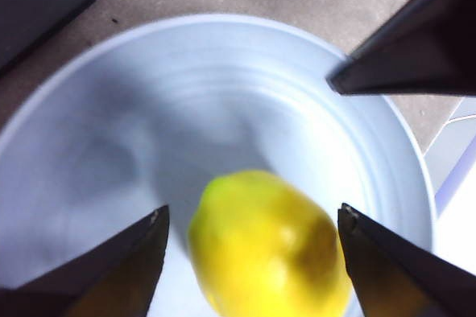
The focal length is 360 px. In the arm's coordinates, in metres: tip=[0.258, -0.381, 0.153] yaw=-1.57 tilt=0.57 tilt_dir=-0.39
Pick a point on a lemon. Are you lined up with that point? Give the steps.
Lemon: pixel (269, 250)
Going straight down, the gripper lands at: (254, 216)
Gap right in the picture ≈ 0.003 m
Gap up in the picture ≈ -0.011 m
Picture right, in the arm's axes = (cos(yaw), sin(yaw)) = (cos(-1.57), sin(-1.57)) = (0.001, -1.000)
Picture up, in the arm's axes = (-sin(yaw), cos(yaw)) = (1.000, 0.001)
Move = gap right · picture right + gap up · picture up = 0.003 · (0.001, -1.000) + (-0.011) · (1.000, 0.001) = (-0.011, -0.003) m
Target = tip + move = (0.258, -0.381) + (-0.011, -0.003) = (0.247, -0.384) m
Length of the move = √((-0.011)² + (-0.003)²) = 0.011 m
Lined up (within 0.02 m)? 0.011 < 0.02, so yes
